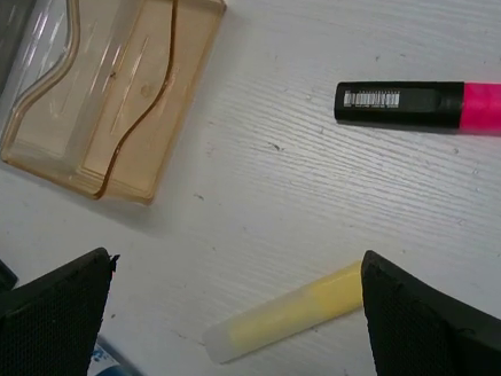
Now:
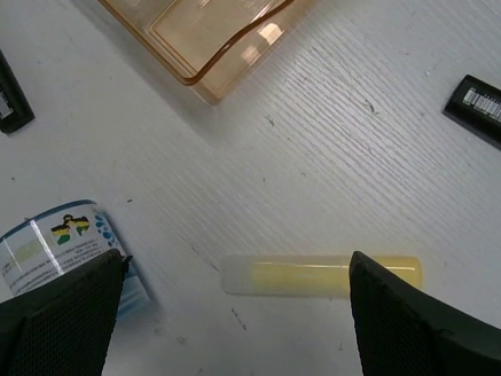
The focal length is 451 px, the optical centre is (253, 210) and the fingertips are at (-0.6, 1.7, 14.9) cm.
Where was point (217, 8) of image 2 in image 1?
[121, 128]
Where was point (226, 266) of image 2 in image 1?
[208, 339]
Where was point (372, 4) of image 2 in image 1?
[239, 66]
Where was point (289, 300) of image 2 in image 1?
[278, 347]
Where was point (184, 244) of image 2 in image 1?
[170, 335]
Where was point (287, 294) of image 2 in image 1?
[273, 342]
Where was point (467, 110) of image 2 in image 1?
[352, 111]
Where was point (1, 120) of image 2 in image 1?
out of view
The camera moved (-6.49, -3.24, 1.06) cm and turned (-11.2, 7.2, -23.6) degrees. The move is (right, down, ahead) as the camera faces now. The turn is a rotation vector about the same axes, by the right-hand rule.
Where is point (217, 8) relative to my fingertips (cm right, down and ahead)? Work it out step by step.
In image 1: (121, 128)
Lens distortion: small
With the camera's turn undone = (121, 128) rotated by (11.2, -7.2, 23.6) degrees = (116, -36)
Disparity in x = 116 - 217 = -101 px
Pixels from centre = 116 - 253 = -137 px
Depth = (focal length * move right - pixels from centre * move ahead) / disparity = (451 * (-6.49) - (-137) * 1.06) / (-101) = (-2926.99 - (-145.22)) / (-101) = -2781.77 / (-101) = 27.5 cm
Right of the camera = (x - centre x) * depth / focal length = (217 - 253) * 27.5 / 451 = -2.2 cm
Down from the camera = (y - centre y) * depth / focal length = (8 - 210) * 27.5 / 451 = -12.3 cm
From the fingertips = (right, down, depth) - fingertips = (-2.2, -12.3, 27.5) - (-0.6, 1.7, 14.9) = (-1.6, -14.0, 12.6) cm
If I closed now, would that point be between the fingertips? no
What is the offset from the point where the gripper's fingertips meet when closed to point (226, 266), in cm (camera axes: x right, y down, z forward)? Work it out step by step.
In image 1: (208, 339)
Lens distortion: small
With the camera's turn undone = (208, 339) rotated by (11.2, -7.2, 23.6) degrees = (123, 212)
Disparity in x = 123 - 226 = -103 px
Pixels from centre = 123 - 253 = -130 px
Depth = (focal length * move right - pixels from centre * move ahead) / disparity = (451 * (-6.49) - (-130) * 1.06) / (-103) = (-2926.99 - (-137.8)) / (-103) = -2789.19 / (-103) = 27.1 cm
Right of the camera = (x - centre x) * depth / focal length = (226 - 253) * 27.1 / 451 = -1.6 cm
Down from the camera = (y - centre y) * depth / focal length = (266 - 210) * 27.1 / 451 = 3.4 cm
From the fingertips = (right, down, depth) - fingertips = (-1.6, 3.4, 27.1) - (-0.6, 1.7, 14.9) = (-1.0, 1.7, 12.2) cm
If I closed now, would that point be between the fingertips? no
